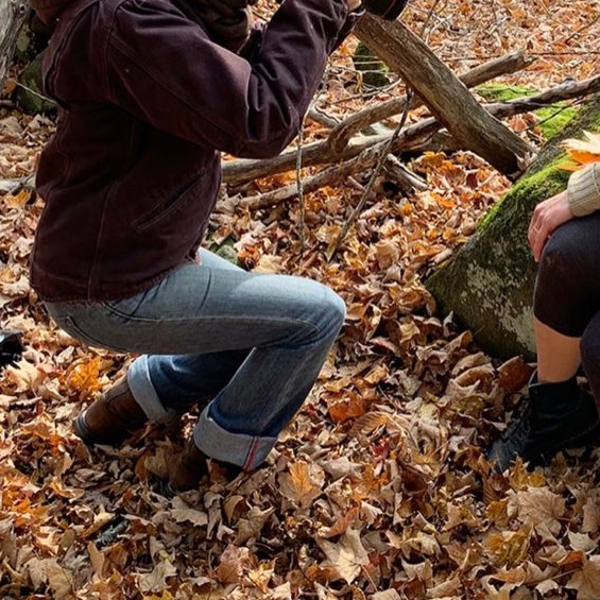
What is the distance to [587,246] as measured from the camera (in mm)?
2700

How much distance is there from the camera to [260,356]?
3.02 m

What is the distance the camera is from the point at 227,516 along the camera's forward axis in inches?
128

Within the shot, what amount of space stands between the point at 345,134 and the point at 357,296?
39.9 inches

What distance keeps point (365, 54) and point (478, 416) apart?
3296mm

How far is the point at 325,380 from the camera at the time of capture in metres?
3.74

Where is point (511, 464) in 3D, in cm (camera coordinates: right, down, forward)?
(75, 59, 318)

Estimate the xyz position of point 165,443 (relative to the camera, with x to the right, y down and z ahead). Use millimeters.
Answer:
(-509, 545, 3526)

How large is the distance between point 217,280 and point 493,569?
128cm

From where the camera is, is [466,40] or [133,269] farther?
[466,40]

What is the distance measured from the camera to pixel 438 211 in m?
4.45

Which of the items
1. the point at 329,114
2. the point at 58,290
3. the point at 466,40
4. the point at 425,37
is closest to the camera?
the point at 58,290

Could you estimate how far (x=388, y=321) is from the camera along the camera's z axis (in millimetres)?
3883

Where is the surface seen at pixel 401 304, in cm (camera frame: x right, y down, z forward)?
(45, 2, 393)

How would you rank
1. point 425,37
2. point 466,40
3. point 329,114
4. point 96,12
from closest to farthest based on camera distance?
point 96,12 < point 425,37 < point 329,114 < point 466,40

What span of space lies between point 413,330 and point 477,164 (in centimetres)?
142

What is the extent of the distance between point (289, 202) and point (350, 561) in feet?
7.61

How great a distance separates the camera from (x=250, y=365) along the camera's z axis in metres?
3.04

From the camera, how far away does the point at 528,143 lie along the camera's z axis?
4.27 meters

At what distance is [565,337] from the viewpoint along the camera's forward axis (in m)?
2.90

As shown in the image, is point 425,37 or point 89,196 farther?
point 425,37

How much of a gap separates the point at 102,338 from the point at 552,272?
4.66ft

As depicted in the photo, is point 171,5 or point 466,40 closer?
point 171,5
